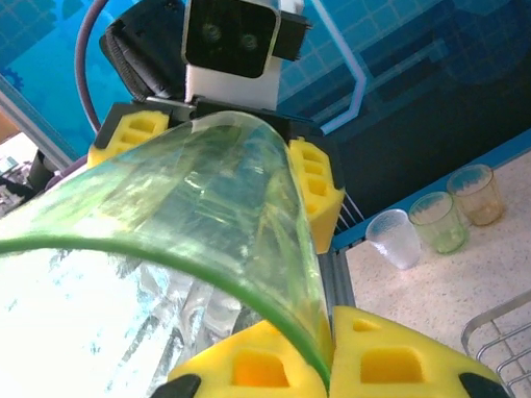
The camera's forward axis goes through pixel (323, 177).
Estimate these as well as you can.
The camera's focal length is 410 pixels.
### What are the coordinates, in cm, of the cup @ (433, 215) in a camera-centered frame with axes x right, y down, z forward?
(17.6, 6.1, 65.2)

